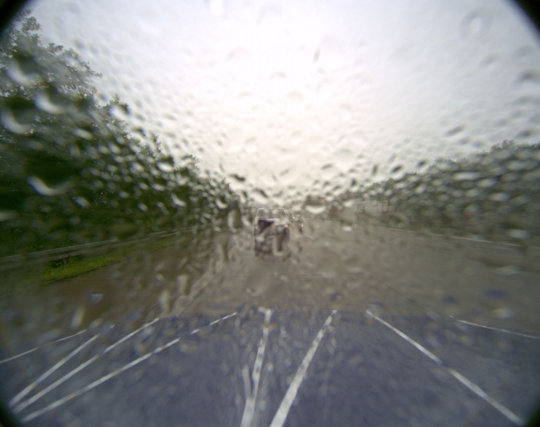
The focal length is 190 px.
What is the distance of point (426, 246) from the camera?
8.31 metres

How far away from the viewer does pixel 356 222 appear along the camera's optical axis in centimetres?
2406

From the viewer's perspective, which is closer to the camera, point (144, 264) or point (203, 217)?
point (144, 264)

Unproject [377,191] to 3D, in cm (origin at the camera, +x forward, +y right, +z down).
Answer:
(6906, 3871, -862)

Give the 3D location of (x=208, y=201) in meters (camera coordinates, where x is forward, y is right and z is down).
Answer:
(29.13, -9.60, -2.24)

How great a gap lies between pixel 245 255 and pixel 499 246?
1037 cm

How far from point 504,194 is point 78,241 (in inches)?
2132

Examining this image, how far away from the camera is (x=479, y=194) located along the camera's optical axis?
35.8 metres

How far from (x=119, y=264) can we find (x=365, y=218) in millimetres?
24543

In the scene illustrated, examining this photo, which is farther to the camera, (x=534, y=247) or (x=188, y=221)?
(x=188, y=221)

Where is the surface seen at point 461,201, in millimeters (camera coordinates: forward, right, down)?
(37658, 37914, -2866)

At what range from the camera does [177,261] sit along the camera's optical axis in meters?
7.09

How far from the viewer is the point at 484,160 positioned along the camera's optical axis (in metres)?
33.5

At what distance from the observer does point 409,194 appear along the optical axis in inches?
2012

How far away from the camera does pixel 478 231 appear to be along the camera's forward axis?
10607 millimetres

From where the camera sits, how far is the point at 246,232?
56.1 ft

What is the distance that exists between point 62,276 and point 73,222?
556 cm

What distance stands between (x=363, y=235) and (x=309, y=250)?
574 centimetres

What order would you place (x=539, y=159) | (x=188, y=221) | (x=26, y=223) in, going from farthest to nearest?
1. (x=539, y=159)
2. (x=188, y=221)
3. (x=26, y=223)

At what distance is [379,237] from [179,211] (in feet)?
60.1

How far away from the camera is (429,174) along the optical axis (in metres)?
46.9

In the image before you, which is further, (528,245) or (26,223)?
(528,245)

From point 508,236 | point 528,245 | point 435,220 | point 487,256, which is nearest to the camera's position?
point 487,256
